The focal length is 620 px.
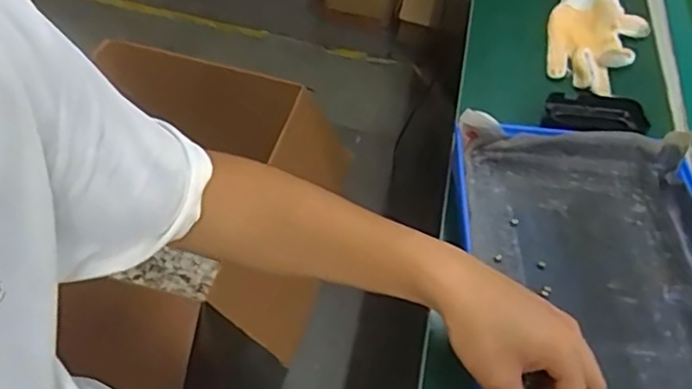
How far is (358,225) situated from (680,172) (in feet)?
1.149

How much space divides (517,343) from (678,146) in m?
0.338

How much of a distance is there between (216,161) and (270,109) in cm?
76.5

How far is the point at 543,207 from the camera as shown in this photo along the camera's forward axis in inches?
22.88

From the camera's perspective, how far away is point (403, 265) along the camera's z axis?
42.9 centimetres

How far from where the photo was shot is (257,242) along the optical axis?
47.5 centimetres

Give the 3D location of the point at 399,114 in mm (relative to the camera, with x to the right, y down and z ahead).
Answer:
(157, -231, 1778)

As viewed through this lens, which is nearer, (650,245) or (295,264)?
(295,264)

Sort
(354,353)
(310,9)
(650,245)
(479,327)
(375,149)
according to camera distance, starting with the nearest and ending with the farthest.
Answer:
(479,327), (650,245), (354,353), (375,149), (310,9)

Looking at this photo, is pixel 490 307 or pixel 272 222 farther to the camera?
pixel 272 222

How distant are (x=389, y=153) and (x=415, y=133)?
88 mm

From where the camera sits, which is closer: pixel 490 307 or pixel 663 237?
pixel 490 307

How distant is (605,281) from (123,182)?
15.59 inches

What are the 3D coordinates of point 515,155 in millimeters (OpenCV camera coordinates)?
(172, -40, 614)

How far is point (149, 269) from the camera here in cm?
127.8

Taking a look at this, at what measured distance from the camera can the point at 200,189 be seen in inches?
18.94

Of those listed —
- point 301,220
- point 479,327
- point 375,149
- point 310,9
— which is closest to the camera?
point 479,327

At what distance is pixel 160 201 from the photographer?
42.8cm

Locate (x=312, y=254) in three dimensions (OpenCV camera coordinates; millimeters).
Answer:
(-24, 45, 463)

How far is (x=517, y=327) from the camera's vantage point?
15.83 inches

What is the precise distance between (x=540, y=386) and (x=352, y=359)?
2.996ft

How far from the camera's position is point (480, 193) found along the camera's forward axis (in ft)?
1.903

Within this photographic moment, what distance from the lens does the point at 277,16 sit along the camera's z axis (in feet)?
7.134
